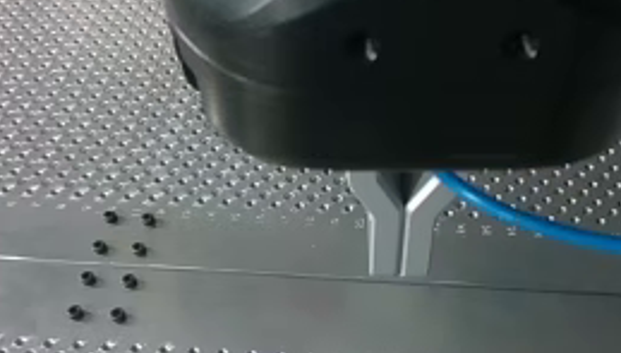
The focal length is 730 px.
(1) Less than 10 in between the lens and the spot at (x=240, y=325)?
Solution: nope
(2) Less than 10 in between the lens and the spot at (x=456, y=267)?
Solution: nope
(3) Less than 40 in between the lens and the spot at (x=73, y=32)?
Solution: yep
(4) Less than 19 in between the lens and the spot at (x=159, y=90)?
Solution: nope
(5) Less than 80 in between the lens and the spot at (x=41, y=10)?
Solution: yep
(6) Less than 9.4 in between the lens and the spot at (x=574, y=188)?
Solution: nope
